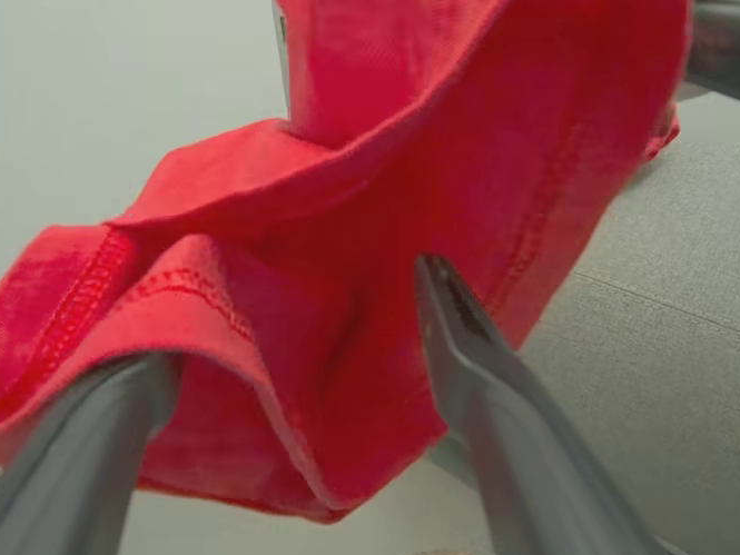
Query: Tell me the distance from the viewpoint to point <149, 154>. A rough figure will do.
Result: around 26 inches
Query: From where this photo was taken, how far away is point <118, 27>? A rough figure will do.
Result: around 23 inches
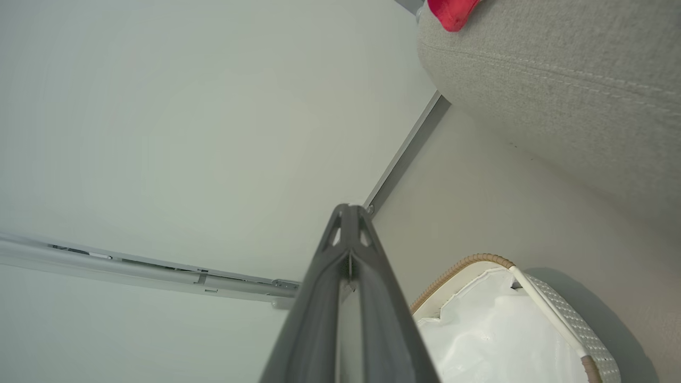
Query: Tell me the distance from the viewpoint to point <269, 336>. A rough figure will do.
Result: around 33 inches
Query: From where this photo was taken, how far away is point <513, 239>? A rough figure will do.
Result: around 20 inches
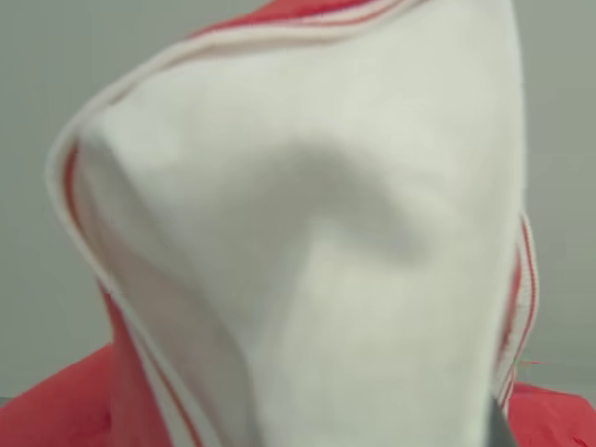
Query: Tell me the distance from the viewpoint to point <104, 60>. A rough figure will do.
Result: around 23 inches
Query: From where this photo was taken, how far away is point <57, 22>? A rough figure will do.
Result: around 22 inches
